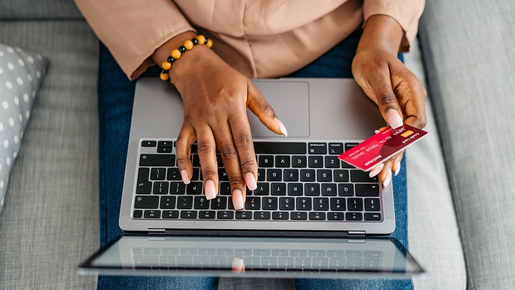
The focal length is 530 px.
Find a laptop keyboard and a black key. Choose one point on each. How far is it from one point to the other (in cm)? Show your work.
Laptop keyboard: at (274, 193), depth ≈ 57.9 cm
Black key: at (280, 148), depth ≈ 60.0 cm
Gap across the image ≈ 5.0 cm
Depth gap = 60.0 − 57.9 = 2.1 cm
Total distance = √(gap across the image² + depth gap²) = √(5.0² + 2.1²) = 5.4 cm
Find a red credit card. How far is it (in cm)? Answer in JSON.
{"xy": [382, 146], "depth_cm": 53.1}
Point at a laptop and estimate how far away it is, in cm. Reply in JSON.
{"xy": [282, 205], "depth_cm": 57.3}
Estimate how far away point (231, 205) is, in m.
0.572
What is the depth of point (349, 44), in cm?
70.7
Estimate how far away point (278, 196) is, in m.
0.577
